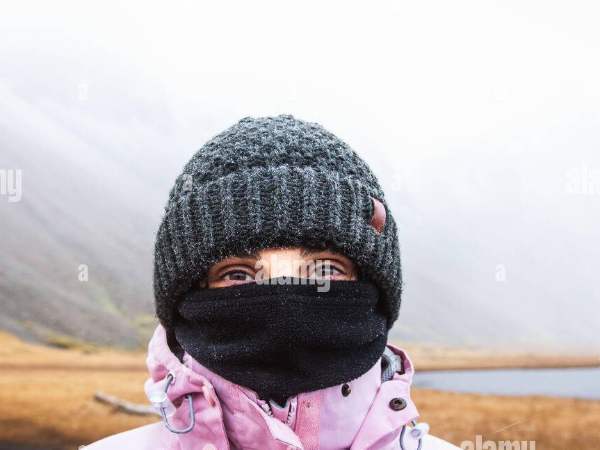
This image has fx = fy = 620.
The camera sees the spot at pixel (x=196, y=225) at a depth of 492 mm.
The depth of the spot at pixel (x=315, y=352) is 475 mm.
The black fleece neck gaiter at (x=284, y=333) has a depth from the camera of 468 mm.
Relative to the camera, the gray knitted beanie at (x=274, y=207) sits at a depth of 468 mm.
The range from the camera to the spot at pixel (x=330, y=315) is 479 mm.
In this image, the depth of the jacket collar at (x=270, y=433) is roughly 432 mm.
